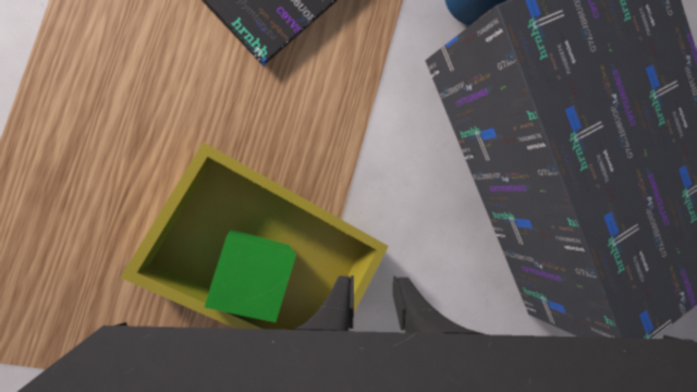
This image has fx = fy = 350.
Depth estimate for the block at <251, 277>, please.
20.3 cm
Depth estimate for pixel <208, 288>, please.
23.6 cm
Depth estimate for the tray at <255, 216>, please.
24.3 cm
